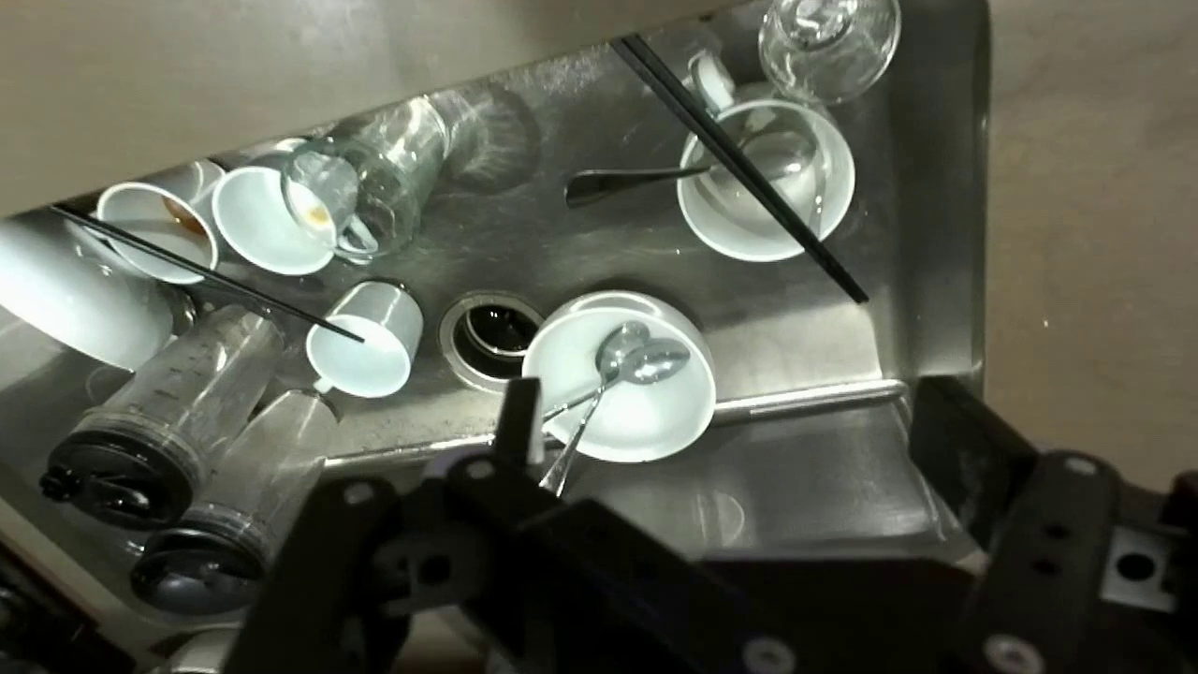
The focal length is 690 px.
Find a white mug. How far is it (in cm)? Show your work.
Position in the image: (388, 314)
Endpoints: (357, 396), (370, 282)
Size in pixels = sqrt((370 - 357)^2 + (396 - 282)^2) = 115 px
Real size ≈ 9.7 cm
Distance = focal length * real size / size in pixels = 690 * 9.7 / 115 = 58.2 cm
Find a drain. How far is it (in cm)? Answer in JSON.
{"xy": [505, 329], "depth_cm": 64.2}
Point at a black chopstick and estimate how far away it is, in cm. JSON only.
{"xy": [243, 289], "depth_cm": 53.3}
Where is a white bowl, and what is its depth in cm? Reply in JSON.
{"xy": [669, 427], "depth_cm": 59.1}
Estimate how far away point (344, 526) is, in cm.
10.0
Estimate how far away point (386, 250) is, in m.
0.55
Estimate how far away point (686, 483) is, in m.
0.60
